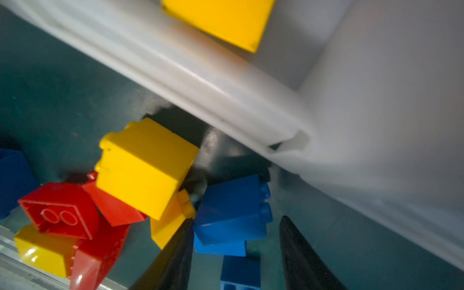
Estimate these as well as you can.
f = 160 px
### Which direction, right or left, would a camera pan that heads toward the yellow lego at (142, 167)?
left

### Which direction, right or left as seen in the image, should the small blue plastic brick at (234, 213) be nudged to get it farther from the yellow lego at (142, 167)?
right

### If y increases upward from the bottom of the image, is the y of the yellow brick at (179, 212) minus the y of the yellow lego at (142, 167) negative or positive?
negative

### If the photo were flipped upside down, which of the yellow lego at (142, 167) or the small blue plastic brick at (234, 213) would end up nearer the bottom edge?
the yellow lego

